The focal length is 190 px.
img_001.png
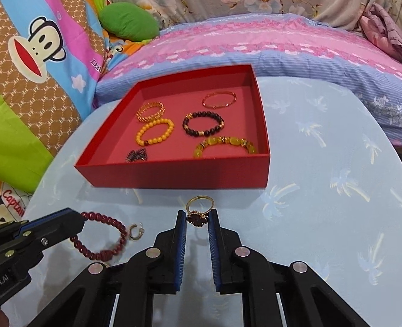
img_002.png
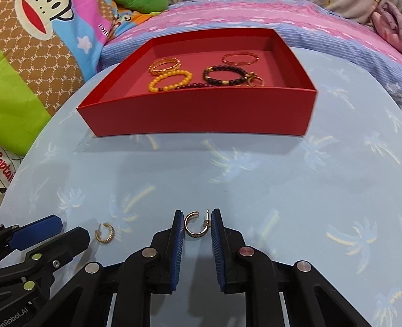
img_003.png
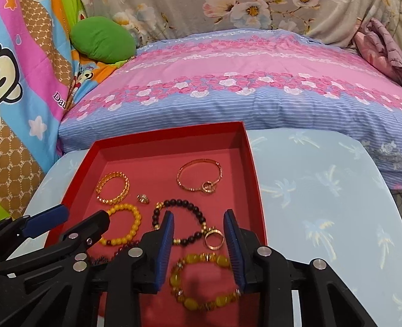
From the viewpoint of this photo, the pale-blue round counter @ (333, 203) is 188 mm away.
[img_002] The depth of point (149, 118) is 175 mm.
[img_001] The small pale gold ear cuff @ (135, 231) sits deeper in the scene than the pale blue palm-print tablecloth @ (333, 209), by 35 mm.
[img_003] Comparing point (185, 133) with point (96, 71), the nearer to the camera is point (185, 133).
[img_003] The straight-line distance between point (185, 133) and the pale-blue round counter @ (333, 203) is 221 mm.
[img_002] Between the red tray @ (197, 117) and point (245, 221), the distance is 98 mm.
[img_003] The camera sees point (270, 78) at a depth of 380 mm.
